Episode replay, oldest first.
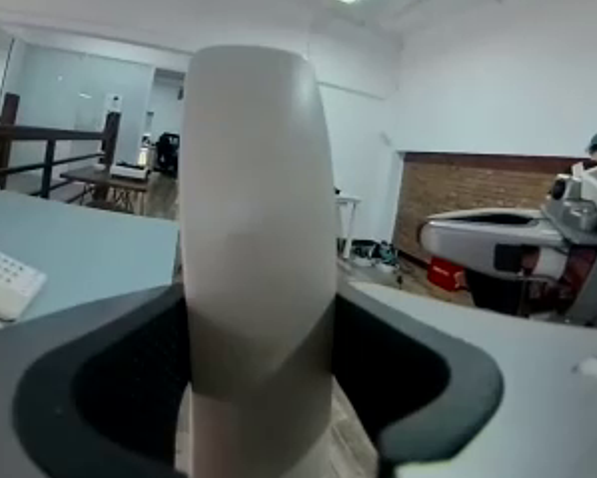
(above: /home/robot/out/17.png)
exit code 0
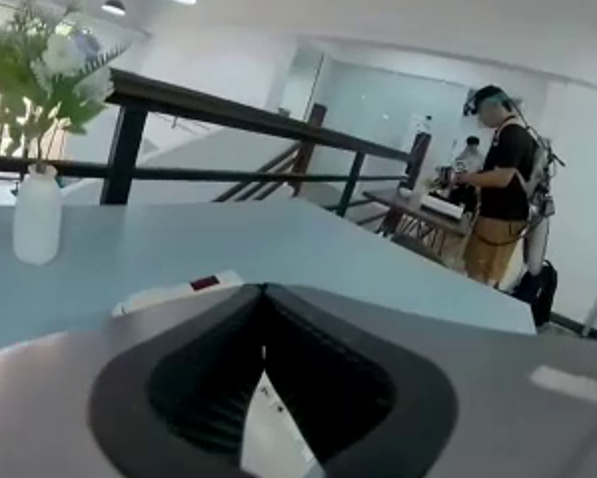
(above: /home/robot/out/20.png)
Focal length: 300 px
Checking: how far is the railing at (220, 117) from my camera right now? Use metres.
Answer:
0.77 m
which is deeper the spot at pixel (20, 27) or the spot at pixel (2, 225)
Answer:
The spot at pixel (2, 225)
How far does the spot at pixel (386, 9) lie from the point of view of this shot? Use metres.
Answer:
2.76 m
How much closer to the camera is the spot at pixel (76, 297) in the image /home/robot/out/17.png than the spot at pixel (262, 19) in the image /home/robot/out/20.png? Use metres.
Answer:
3.09 m
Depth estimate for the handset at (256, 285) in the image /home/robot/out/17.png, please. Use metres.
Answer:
0.09 m
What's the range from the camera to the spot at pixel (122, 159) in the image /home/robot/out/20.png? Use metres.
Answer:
0.62 m
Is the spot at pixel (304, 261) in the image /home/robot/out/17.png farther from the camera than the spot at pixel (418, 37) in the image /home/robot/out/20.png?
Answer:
No
